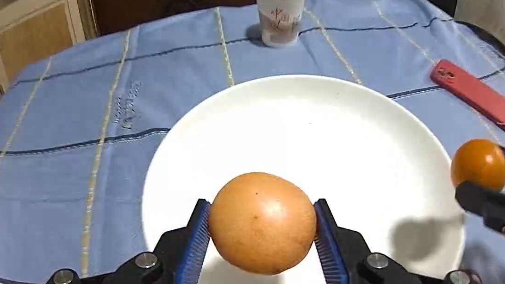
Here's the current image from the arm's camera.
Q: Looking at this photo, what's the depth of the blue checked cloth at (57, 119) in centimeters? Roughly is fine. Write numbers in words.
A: thirty-one centimetres
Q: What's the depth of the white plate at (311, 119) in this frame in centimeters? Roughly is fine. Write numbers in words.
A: twenty-nine centimetres
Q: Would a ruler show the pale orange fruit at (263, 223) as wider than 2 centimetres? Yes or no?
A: yes
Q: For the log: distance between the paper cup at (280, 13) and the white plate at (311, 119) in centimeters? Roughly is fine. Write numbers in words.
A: sixteen centimetres
